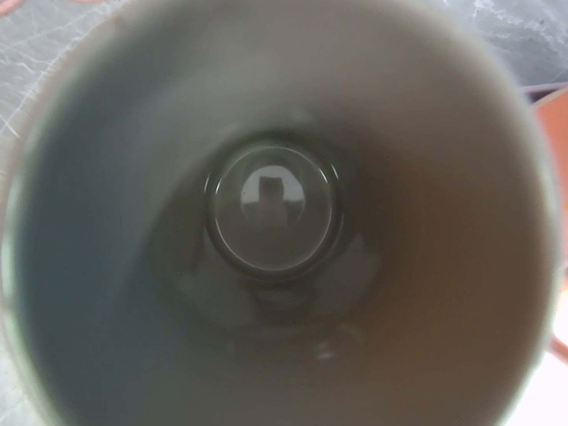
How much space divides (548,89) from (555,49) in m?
0.029

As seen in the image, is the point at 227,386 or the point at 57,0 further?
the point at 57,0

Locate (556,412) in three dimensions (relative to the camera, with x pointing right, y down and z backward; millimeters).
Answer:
(174, 119, -173)

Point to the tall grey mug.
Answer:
(276,222)

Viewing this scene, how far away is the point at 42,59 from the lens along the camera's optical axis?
0.139m

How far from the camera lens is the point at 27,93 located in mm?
140

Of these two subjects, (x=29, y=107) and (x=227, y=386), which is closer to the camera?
(x=227, y=386)

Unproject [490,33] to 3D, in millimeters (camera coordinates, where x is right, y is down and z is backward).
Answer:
(118, -96, -149)

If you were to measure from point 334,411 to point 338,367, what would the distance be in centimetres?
1.1

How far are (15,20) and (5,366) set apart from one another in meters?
0.190

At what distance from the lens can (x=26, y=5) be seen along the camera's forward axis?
13.5 cm

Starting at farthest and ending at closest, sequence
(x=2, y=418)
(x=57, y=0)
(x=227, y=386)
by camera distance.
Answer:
(x=2, y=418), (x=57, y=0), (x=227, y=386)

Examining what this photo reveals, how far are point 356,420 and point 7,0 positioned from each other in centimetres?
23.7

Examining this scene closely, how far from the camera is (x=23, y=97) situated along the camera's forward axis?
14.0 centimetres

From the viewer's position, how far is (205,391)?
0.064 m

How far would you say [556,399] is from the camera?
0.172 meters

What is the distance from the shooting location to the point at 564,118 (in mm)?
110

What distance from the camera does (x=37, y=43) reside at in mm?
138
